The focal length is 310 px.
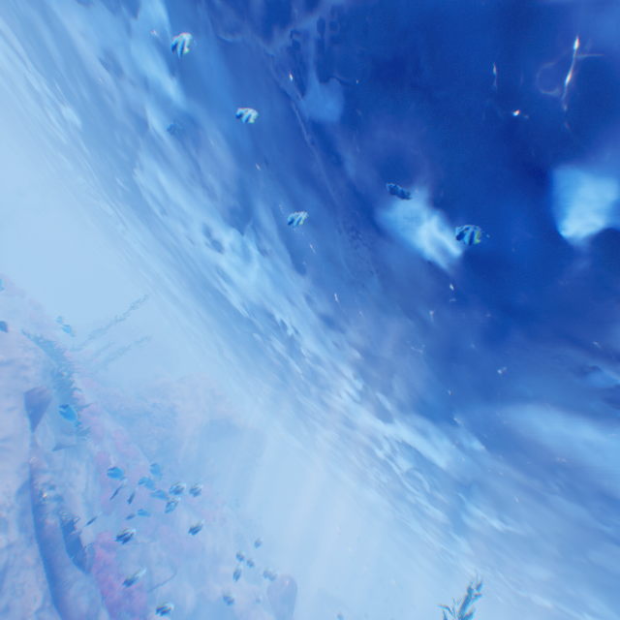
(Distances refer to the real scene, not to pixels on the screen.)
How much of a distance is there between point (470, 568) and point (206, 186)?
34.2m

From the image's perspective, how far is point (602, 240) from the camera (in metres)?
5.31

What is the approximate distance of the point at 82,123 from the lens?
62.6ft

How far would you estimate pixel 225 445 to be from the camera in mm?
37000

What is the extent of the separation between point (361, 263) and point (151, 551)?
54.5 ft

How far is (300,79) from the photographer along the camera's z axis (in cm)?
719

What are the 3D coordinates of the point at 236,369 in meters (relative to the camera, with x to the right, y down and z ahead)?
(-9.47, 7.72, 40.16)

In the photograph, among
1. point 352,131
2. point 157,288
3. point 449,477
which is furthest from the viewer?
point 157,288

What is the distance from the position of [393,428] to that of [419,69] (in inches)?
635

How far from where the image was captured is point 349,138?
732cm

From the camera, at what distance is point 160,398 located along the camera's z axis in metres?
28.5

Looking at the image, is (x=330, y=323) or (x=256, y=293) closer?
(x=330, y=323)

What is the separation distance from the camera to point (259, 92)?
8250 millimetres

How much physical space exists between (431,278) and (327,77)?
5354 millimetres

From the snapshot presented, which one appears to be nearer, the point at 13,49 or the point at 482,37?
the point at 482,37

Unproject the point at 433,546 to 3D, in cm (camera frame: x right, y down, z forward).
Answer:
(1182, 2267, 2967)

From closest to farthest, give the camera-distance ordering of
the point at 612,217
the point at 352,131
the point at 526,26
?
the point at 526,26 → the point at 612,217 → the point at 352,131

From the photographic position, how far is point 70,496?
12.7 meters

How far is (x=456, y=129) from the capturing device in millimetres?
5703

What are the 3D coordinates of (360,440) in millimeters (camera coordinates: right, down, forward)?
(3761, 9634, 22922)

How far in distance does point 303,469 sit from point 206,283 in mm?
55690

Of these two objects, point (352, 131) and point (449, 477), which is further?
point (449, 477)

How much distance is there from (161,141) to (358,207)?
10597 mm
